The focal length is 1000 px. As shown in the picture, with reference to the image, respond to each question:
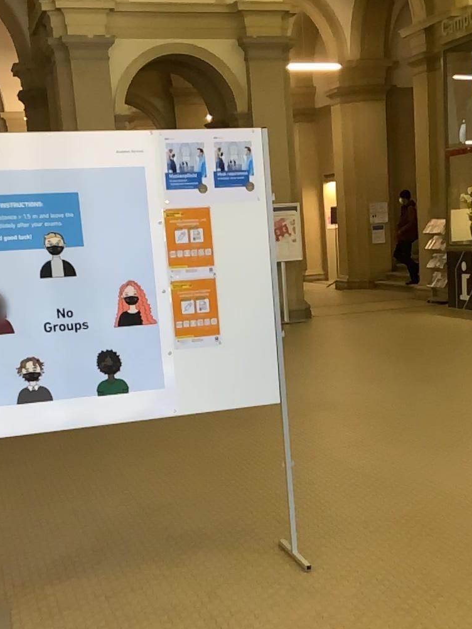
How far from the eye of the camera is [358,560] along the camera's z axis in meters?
4.34

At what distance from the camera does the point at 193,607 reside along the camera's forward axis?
3986 mm

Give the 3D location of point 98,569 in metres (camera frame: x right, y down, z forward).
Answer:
(-0.62, 1.15, 4.50)

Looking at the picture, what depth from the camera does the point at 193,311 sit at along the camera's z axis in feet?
14.2

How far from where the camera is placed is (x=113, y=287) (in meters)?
4.24

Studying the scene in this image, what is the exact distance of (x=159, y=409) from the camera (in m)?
4.26

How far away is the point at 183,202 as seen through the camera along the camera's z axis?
14.1 feet

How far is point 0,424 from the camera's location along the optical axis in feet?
13.3

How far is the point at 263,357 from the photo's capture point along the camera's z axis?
14.5 ft

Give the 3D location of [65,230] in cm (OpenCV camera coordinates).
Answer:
(-68, -33, 416)

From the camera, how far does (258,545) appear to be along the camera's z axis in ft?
15.1
